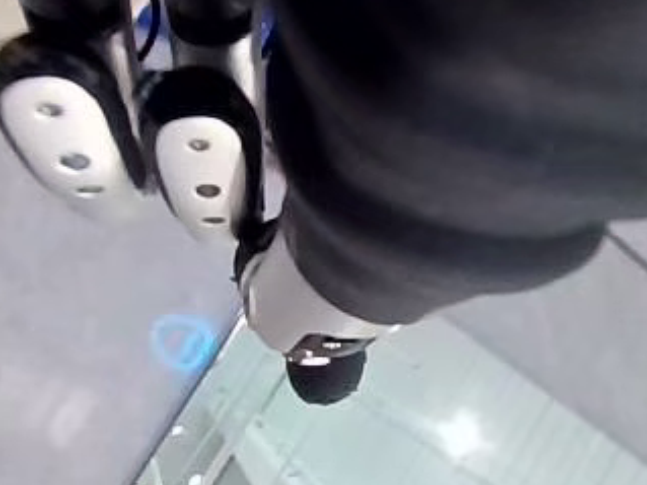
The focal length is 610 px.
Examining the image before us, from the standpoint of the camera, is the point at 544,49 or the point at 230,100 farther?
the point at 230,100

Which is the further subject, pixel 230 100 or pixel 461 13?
pixel 230 100

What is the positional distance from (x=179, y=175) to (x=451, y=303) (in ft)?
0.166

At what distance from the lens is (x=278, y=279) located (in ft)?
0.326

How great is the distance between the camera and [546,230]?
0.237 feet

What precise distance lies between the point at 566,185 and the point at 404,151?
0.71 inches

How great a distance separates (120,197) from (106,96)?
0.085 ft

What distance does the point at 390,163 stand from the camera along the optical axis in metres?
0.067

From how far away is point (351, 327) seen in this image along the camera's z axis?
95 millimetres

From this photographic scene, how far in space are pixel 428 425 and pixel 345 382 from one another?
721 millimetres

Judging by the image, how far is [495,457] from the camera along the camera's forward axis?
82.4cm

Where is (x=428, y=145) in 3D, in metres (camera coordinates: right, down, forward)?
(0.011, -0.010, 0.064)

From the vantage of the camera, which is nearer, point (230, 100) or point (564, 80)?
point (564, 80)

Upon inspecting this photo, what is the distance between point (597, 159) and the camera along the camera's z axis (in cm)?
6.4

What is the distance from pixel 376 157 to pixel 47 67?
0.051m

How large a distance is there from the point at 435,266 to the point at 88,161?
6.3 centimetres

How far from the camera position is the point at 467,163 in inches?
2.56

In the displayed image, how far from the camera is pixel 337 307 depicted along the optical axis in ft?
0.299

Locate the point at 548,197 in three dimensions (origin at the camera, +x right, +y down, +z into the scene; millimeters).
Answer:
(25, -5, 68)

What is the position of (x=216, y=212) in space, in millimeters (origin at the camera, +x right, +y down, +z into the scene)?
(-20, -5, 111)

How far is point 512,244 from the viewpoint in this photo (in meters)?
0.074
